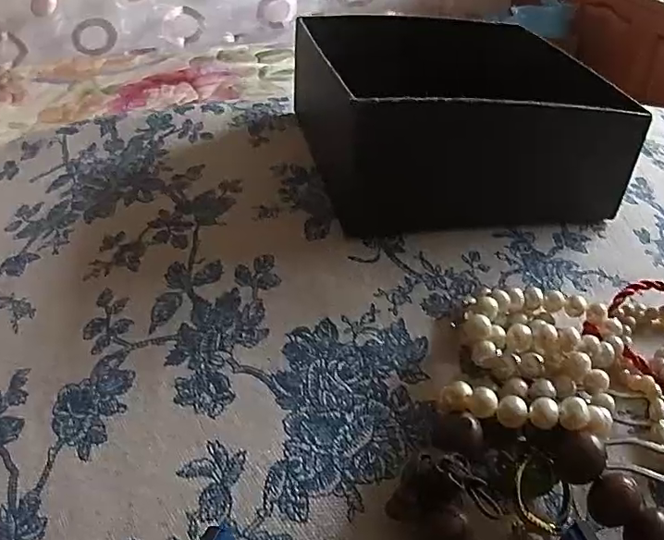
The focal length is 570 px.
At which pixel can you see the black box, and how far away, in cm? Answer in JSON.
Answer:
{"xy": [466, 149], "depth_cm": 20.0}

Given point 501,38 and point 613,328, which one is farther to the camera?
point 501,38

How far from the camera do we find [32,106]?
1.061m

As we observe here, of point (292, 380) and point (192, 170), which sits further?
point (192, 170)

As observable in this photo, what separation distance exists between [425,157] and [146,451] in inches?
5.26

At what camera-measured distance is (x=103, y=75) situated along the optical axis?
3.950 ft

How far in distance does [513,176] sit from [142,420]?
15.8 centimetres

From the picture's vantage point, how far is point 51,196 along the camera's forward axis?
250mm

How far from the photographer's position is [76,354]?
0.172 metres

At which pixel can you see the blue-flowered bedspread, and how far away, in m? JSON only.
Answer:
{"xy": [31, 362], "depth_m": 0.169}

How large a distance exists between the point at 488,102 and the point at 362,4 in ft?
6.699

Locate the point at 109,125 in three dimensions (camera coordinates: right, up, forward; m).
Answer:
(-0.126, 0.086, 0.300)

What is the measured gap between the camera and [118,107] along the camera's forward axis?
1.051m

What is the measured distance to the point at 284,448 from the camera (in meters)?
0.145

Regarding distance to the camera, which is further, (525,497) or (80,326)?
(80,326)

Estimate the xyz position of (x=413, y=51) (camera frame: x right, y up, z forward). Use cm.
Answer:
(4.1, 12.1, 29.3)

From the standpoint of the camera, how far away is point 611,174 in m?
0.220

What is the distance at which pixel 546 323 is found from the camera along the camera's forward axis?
16.0 centimetres

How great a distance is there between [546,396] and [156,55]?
1377 mm
